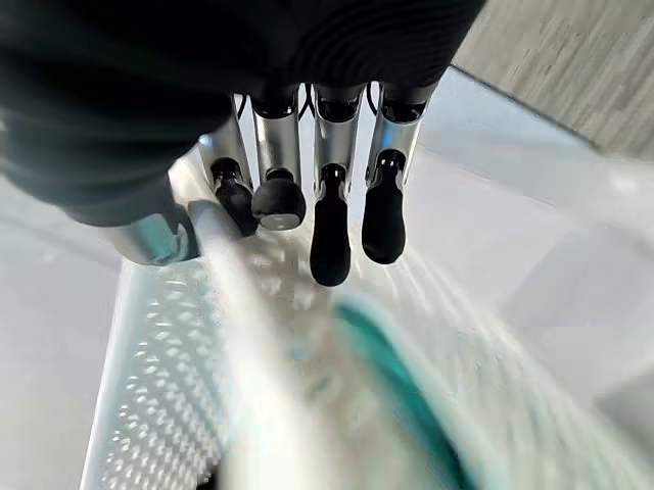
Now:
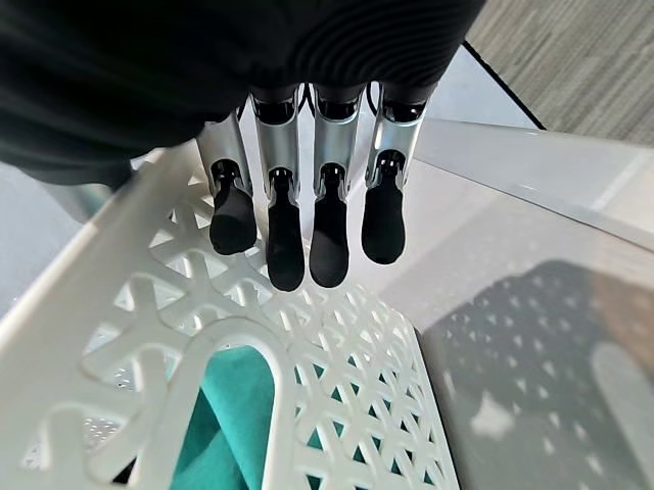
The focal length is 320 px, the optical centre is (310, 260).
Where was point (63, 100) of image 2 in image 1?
on the gripper
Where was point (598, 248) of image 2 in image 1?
[498, 177]
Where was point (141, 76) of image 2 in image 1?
on the gripper
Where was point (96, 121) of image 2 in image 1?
on the gripper
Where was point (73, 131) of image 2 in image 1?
on the gripper
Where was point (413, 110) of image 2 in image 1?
on the gripper
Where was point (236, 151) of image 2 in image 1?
on the gripper
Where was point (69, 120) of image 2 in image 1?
on the gripper
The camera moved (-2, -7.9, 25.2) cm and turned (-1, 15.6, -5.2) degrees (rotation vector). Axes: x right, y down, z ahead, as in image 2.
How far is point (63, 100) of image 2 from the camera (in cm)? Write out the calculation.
Match in image 1: it moves with the camera, so can't triangulate
Estimated depth ≈ 5.0 cm
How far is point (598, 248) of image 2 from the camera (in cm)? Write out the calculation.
Match in image 1: (498, 177)
Lens distortion: small
Corrected for the turn = (498, 177) rotated by (1, -15.6, 5.2) degrees = (401, 192)
Shift in x = 401 - 598 = -197 px
Pixels from centre = 401 - 310 = 91 px
Depth = (focal length * move right - pixels from centre * move ahead) / shift = (320 * (-2) - 91 * 25.2) / (-197) = (-640 - 2293.2) / (-197) = -2933.2 / (-197) = 14.9 cm
